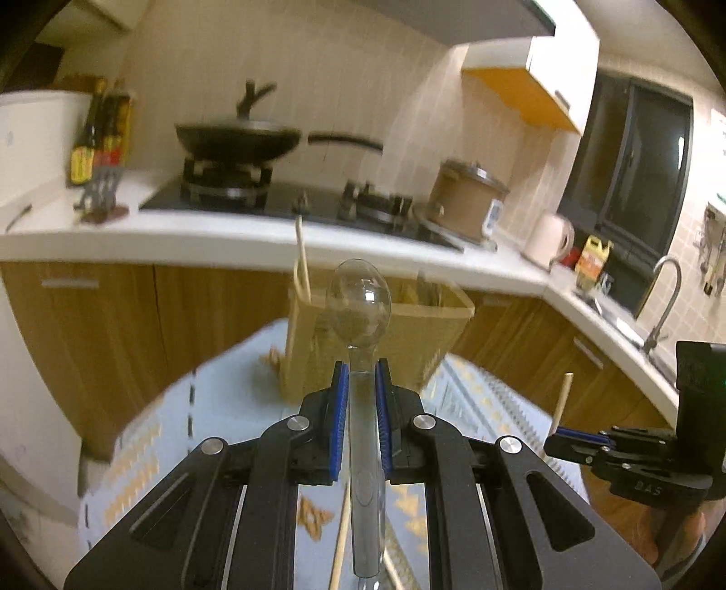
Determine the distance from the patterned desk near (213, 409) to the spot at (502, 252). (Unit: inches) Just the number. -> 40.3
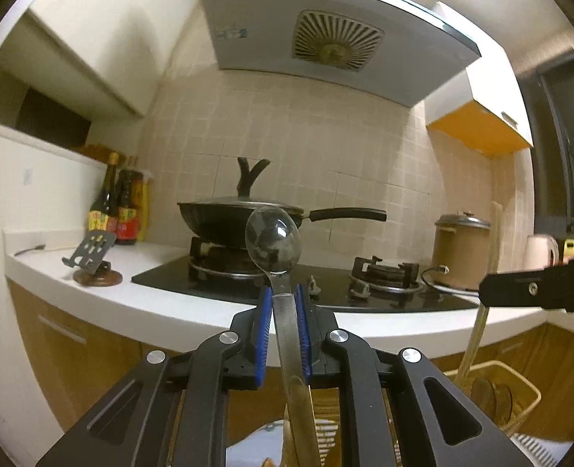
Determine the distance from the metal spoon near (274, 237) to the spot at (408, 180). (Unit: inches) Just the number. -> 37.4
